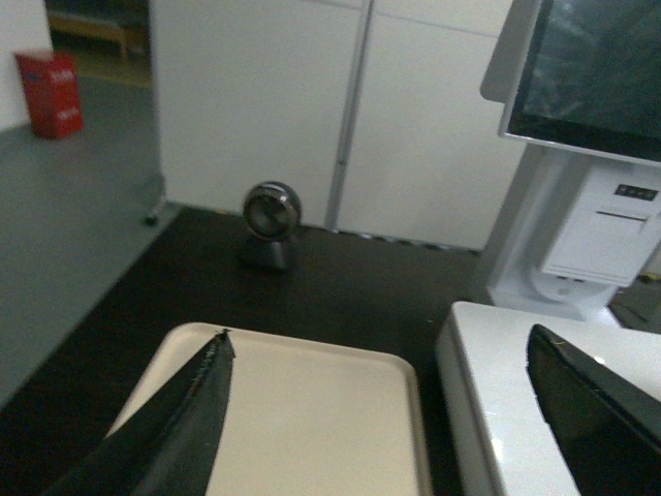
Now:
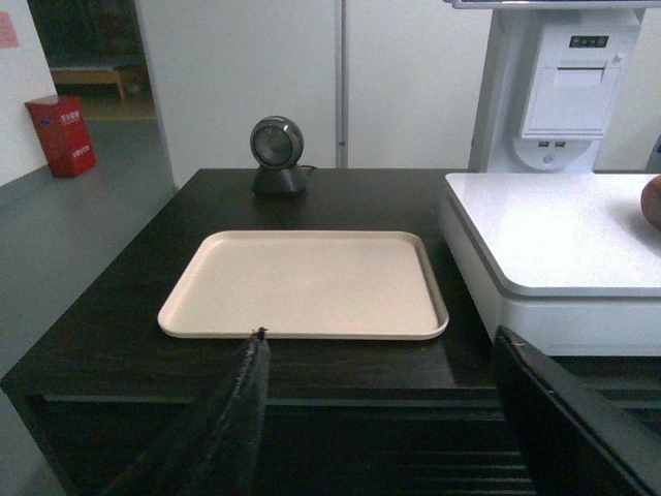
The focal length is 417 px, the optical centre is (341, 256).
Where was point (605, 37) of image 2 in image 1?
[654, 192]
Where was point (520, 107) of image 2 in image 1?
[546, 240]
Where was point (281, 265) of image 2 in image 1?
[253, 384]
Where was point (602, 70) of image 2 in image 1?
[643, 222]
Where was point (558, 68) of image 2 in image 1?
[597, 212]
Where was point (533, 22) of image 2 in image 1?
[579, 158]
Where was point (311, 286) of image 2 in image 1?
[283, 428]
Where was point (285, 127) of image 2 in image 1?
[283, 198]
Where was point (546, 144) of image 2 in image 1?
[566, 277]
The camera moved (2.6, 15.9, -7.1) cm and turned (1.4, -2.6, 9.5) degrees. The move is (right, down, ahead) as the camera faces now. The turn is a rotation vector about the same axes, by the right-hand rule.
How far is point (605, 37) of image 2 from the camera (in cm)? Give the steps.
In image 1: (654, 192)
Lens distortion: small
Corrected for the turn = (654, 192) rotated by (-1.4, 2.6, -9.5) degrees = (668, 146)
Parallax in y = 146 − 37 = 109 px
Pixels from centre = 146 − 256 = -110 px
Depth = (focal length × move down − pixels from centre × move ahead) / parallax = (417 × 15.9 − (-110) × (-7.1)) / 109 = (6630.3 − 781) / 109 = 5849.3 / 109 = 53.7 cm
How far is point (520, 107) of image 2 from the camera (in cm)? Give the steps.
In image 1: (546, 240)
Lens distortion: small
Corrected for the turn = (546, 240) rotated by (-1.4, 2.6, -9.5) degrees = (565, 214)
Parallax in y = 214 − 107 = 107 px
Pixels from centre = 214 − 256 = -42 px
Depth = (focal length × move down − pixels from centre × move ahead) / parallax = (417 × 15.9 − (-42) × (-7.1)) / 107 = (6630.3 − 298.2) / 107 = 6332.1 / 107 = 59.2 cm
